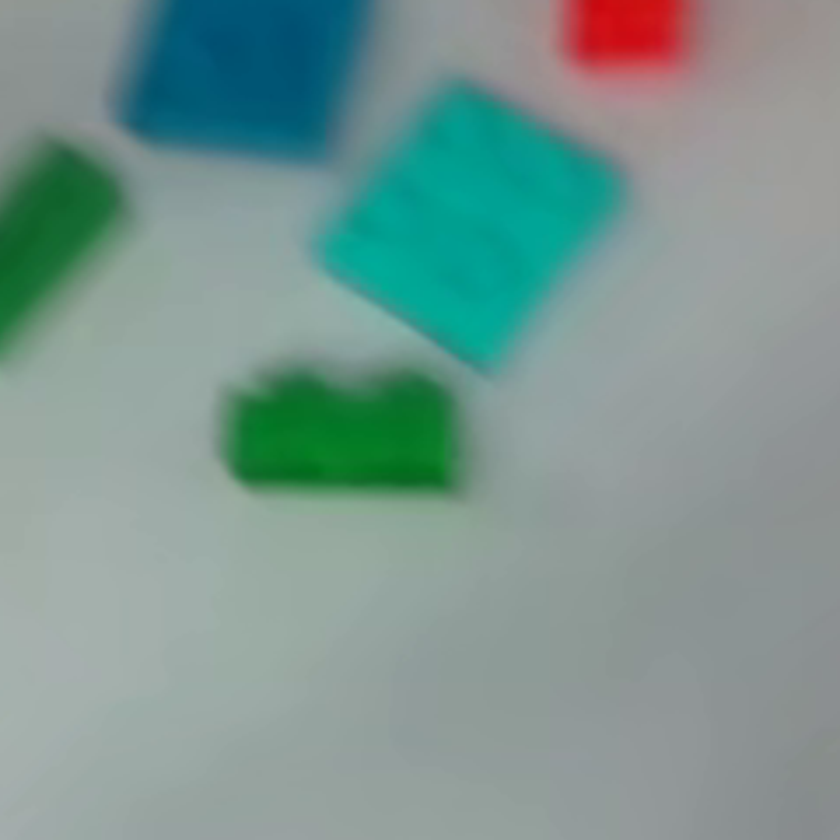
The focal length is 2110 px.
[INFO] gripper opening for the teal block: 3 centimetres
